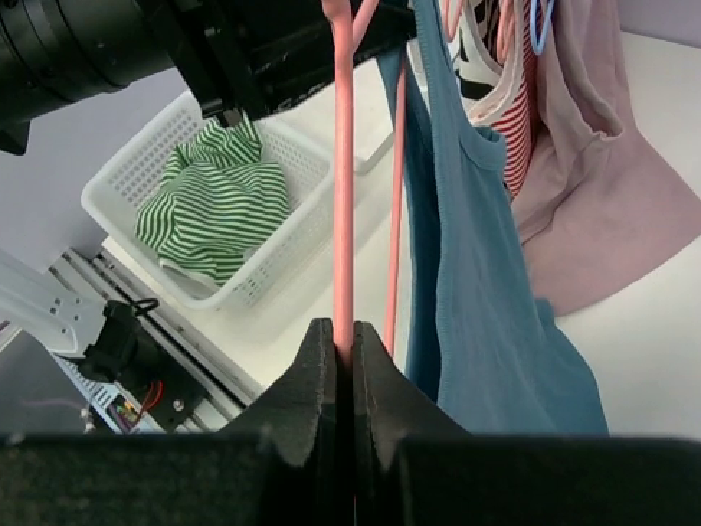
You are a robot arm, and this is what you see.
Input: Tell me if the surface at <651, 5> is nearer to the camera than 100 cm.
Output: yes
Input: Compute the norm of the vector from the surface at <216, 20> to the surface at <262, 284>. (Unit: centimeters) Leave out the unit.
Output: 53.7
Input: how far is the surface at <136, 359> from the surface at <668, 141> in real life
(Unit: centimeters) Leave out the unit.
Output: 71.9
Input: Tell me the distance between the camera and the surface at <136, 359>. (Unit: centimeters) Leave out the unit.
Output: 70.6
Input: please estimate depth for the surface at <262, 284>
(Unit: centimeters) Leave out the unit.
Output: 73.0
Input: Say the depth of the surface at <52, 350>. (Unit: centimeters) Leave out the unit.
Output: 62.2
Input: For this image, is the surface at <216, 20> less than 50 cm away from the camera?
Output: yes
